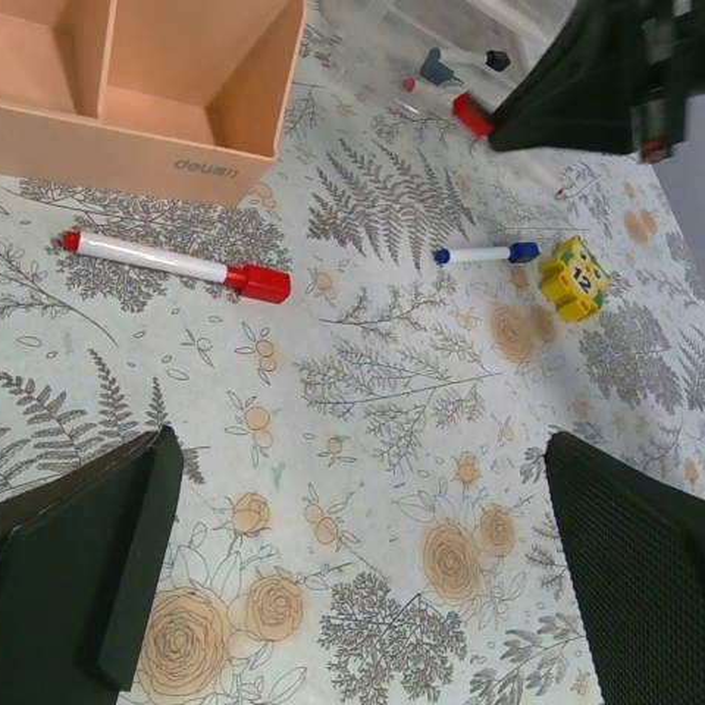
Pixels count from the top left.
- After a horizontal flip of the picture, would the blue-capped marker at pixel (519, 253) sit further to the left or right than the red marker at pixel (263, 285)?
(1) right
(2) left
- 2
- If you rotated the image a full 360 degrees, which side of the red marker at pixel (263, 285) would the blue-capped marker at pixel (519, 253) be on, left or right?
(1) left
(2) right
- 2
- Suppose you skip the blue-capped marker at pixel (519, 253) except when it is nearer the camera than the red marker at pixel (263, 285). Do you skip the blue-capped marker at pixel (519, 253)?
(1) yes
(2) no
- 1
